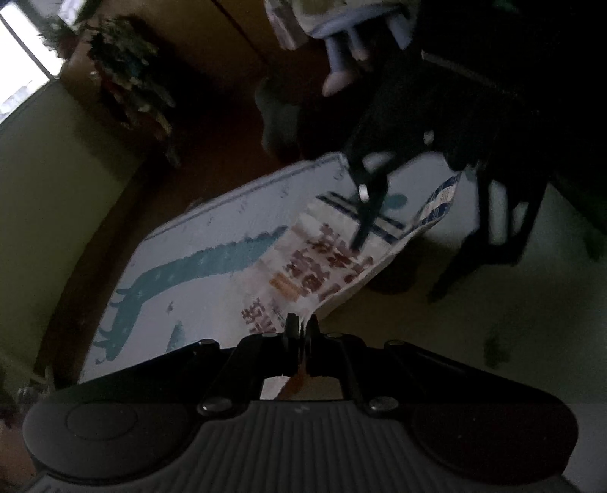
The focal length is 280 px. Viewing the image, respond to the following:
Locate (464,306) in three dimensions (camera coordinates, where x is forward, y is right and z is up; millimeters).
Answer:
(210, 140, -46)

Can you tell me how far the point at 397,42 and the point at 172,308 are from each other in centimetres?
77.4

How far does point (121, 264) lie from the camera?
0.88m

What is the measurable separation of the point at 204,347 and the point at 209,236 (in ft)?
1.59

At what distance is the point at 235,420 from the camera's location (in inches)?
2.06

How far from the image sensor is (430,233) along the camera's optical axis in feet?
0.89

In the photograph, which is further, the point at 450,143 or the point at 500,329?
the point at 500,329

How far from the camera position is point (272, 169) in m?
0.57

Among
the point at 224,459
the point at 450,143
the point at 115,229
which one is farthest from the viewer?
the point at 115,229

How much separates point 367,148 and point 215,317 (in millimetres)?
316

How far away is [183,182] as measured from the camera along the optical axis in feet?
3.14

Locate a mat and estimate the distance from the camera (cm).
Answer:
(213,243), 52.5 cm

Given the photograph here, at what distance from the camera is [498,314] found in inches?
7.37

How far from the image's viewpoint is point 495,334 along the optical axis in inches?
7.09

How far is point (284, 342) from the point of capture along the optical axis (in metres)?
0.11

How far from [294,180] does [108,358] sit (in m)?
0.59

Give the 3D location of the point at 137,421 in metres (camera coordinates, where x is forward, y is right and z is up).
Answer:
(0.047, -0.036, -0.038)

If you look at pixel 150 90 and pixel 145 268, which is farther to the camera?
pixel 150 90
